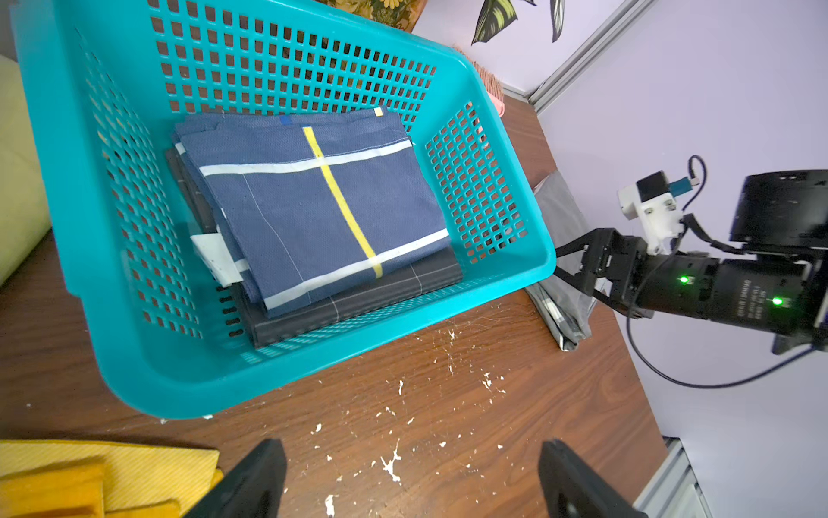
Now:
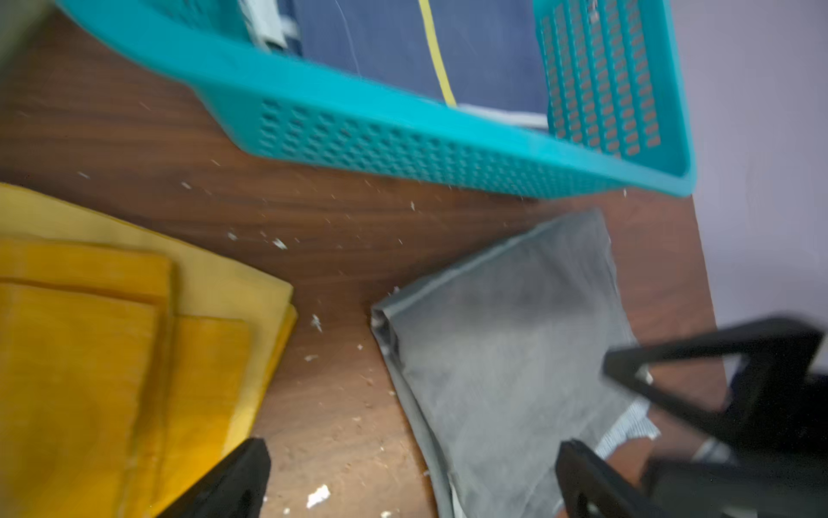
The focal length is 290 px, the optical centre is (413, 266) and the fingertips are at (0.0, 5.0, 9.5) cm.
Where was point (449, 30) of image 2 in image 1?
[359, 199]
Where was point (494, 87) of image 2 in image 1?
[402, 224]
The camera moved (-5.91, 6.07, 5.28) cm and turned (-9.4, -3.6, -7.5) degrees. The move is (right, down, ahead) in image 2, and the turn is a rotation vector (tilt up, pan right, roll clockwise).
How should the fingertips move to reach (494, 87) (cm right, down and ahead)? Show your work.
In image 1: (402, 224)
Lens distortion: small, but non-square pixels can throw off triangulation
Depth ≈ 25.3 cm
Right of the camera ≈ 7.1 cm
Down from the camera ≈ -14.6 cm
Offset = (right, down, depth) - fingertips = (7.1, -14.6, 25.3) - (0.0, 5.0, 9.5) = (7.1, -19.6, 15.8) cm
Between the fingers? no
